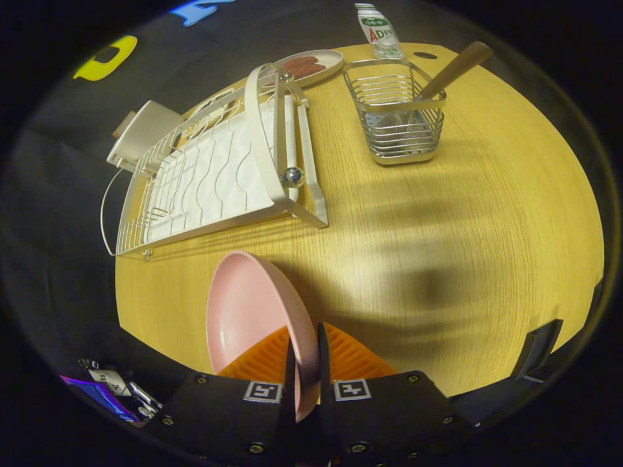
Input: How far away does the pink plate near (247, 312) sit from the point where this was shot in cm?
Output: 20.7cm.
Input: Can you tell how far the counter near (470, 214) is from the camera in cm?
Output: 15.7cm.
Input: Distance of the point at (328, 230) from the lens in cm?
Output: 21.1cm.
Input: Depth estimate for the point at (455, 314), please. [cm]
Output: 13.8cm.
Input: Depth to the point at (461, 321), please. [cm]
Output: 13.3cm.
Input: Of the white dish rack near (212, 175) and the point at (342, 176), which lies nearer to the camera?
Output: The point at (342, 176).
Input: From the camera, how far is the point at (354, 109) in cm?
Output: 24.6cm.
Input: What's the camera depth reading for the point at (331, 174) in cm?
Output: 23.0cm.
